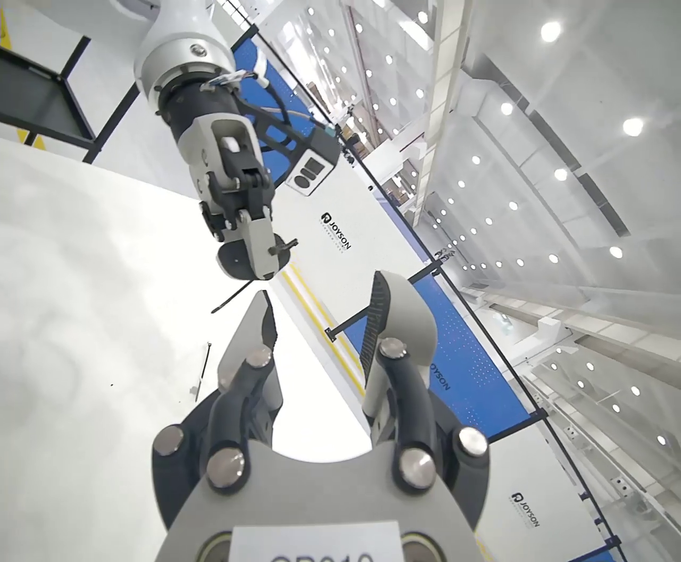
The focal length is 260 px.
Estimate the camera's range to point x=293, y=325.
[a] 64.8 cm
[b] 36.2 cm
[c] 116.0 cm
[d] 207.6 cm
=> a
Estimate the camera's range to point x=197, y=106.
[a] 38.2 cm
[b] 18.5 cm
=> b
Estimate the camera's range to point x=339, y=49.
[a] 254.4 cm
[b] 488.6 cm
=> b
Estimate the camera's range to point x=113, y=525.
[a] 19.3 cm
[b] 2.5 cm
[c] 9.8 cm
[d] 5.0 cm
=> a
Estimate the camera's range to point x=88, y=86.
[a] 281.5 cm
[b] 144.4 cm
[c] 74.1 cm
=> b
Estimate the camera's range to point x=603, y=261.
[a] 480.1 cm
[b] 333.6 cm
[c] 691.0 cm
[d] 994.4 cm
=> b
